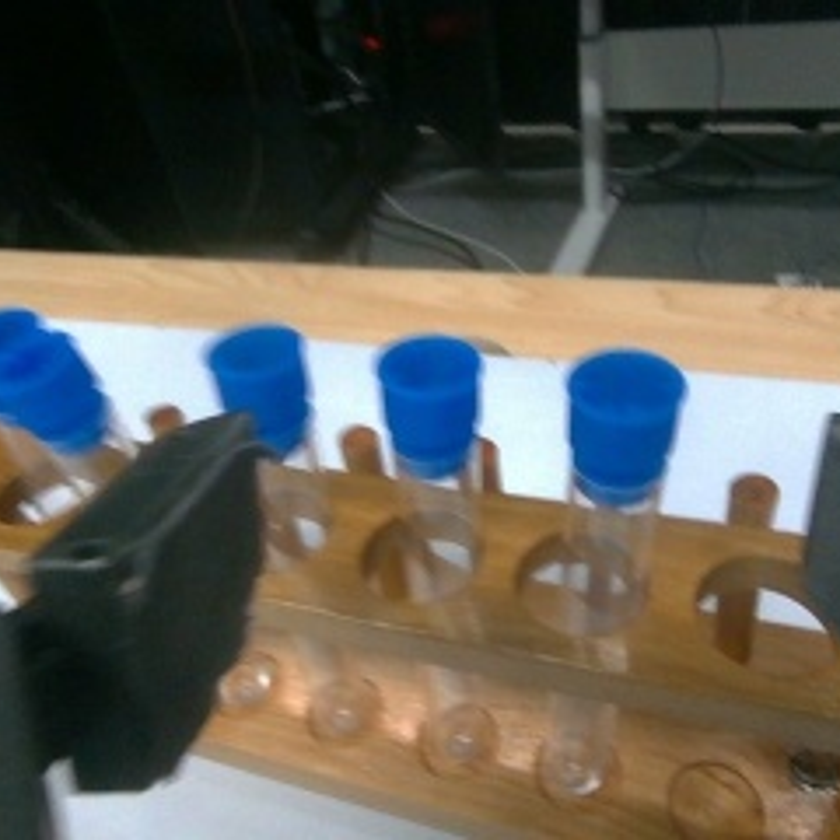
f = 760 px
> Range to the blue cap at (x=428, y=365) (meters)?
Approximately 0.12 m.
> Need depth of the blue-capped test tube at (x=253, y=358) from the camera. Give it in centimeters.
The camera is 13 cm from the blue-capped test tube at (x=253, y=358).
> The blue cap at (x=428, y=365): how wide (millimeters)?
Just about 14 mm.
